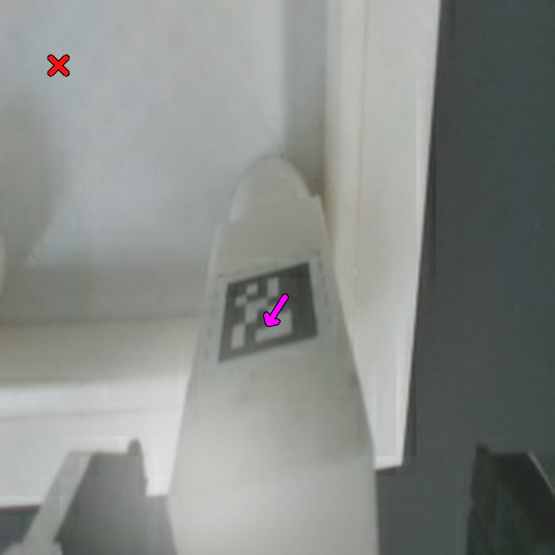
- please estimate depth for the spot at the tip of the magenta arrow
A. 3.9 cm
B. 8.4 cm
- B
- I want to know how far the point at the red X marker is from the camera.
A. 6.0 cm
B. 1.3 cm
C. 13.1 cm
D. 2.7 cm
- C
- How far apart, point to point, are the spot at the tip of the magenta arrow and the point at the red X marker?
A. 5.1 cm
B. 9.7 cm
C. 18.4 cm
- B
